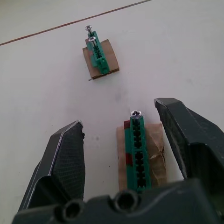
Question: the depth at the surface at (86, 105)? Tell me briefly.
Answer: 12.5cm from the camera.

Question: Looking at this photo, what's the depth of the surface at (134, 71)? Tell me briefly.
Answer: Approximately 14.0cm.

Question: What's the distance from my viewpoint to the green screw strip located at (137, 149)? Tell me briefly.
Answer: Around 9.7cm.

